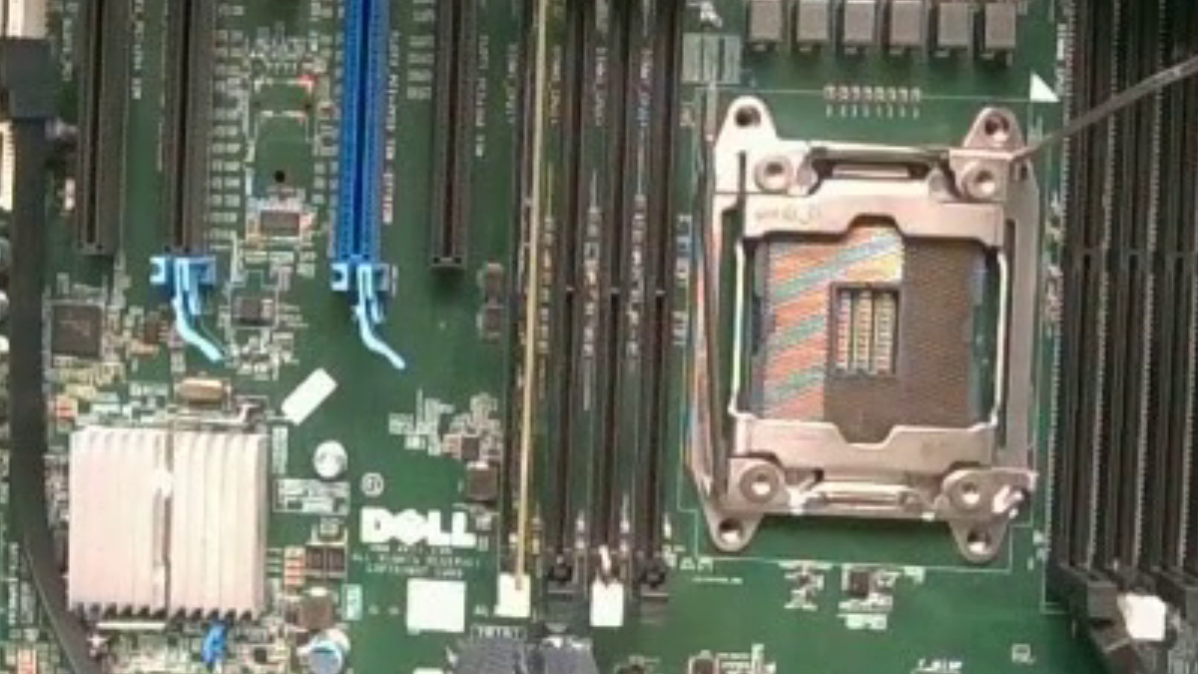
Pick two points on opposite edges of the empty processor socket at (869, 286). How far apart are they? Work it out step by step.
Actual size ~ 8.4 cm
Edge pixels: (858, 520), (876, 146)
Apparent size = sqrt((876 - 858)**2 + (520 - 146)**2) = 374 px
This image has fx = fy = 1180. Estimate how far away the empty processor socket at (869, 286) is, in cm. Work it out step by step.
Depth = focal length * actual size / apparent size = 1180 * 8.4 / 374 = 26.5 cm
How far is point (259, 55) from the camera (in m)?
0.276
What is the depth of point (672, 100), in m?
0.268
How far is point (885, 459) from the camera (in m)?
0.264
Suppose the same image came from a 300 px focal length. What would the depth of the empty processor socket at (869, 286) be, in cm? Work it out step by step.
Depth = focal length * actual size / apparent size = 300 * 8.4 / 374 = 6.7 cm
